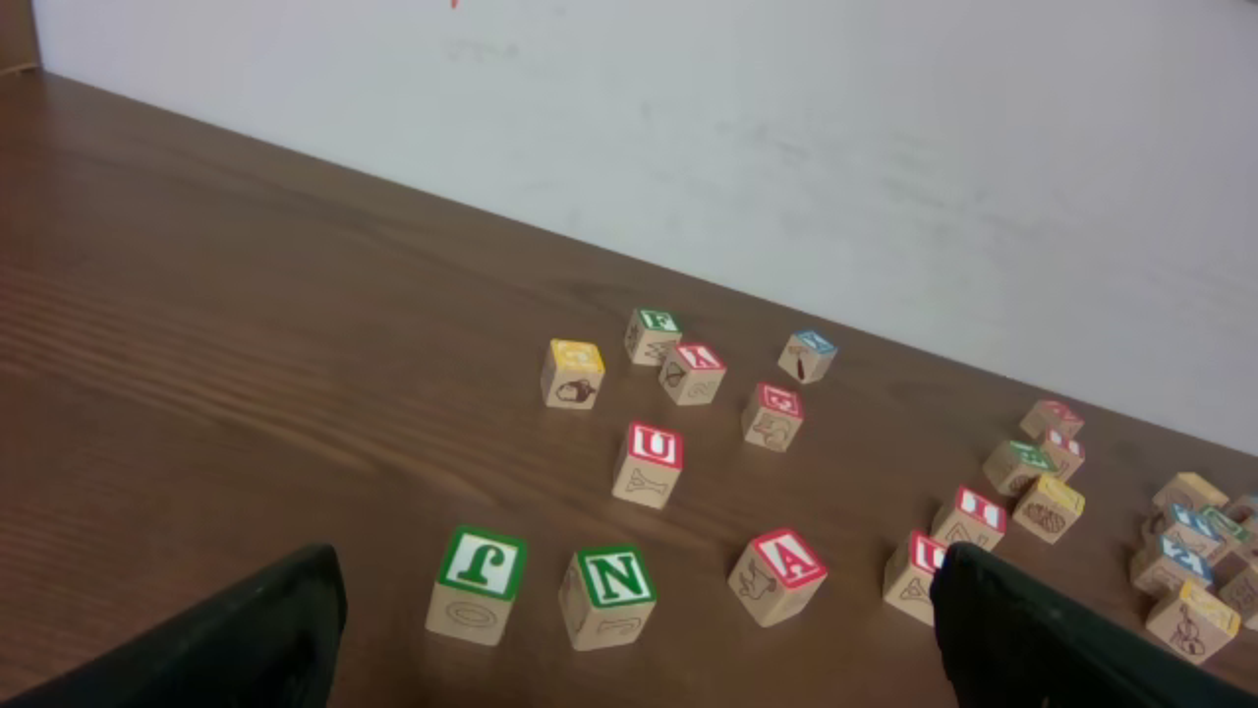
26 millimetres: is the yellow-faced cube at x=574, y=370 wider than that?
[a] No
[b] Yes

b

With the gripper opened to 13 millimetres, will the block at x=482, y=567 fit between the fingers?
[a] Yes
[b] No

b

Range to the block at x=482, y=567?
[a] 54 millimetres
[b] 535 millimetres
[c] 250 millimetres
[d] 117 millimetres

c

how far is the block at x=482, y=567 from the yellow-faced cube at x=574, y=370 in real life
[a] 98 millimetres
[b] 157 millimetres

b

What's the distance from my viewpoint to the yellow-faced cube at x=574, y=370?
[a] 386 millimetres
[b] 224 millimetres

a

